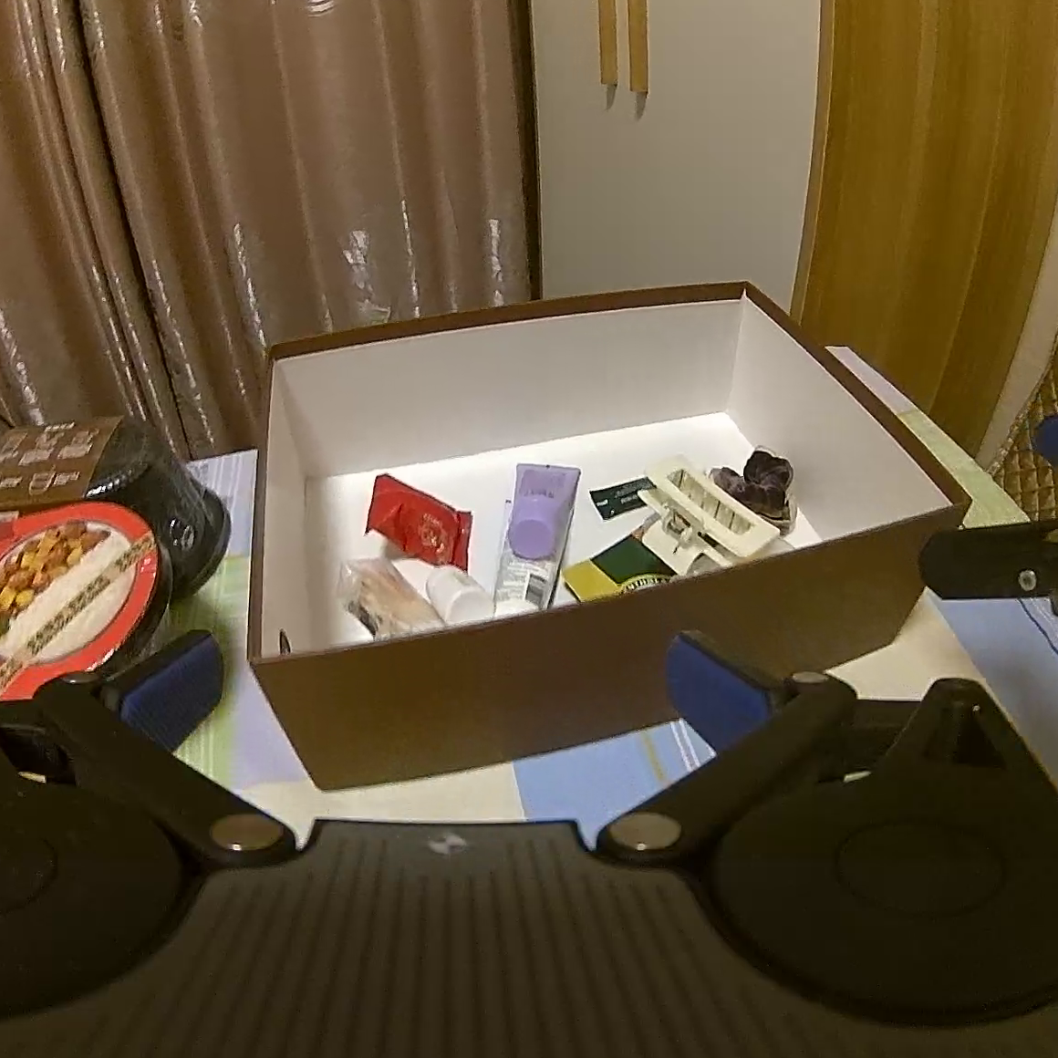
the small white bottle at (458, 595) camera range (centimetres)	35.2
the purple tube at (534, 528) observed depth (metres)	0.386
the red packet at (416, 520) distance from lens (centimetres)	41.1
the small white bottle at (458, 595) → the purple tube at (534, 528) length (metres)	0.065
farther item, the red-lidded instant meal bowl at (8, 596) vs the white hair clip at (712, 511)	white hair clip
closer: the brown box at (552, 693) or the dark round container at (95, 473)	brown box
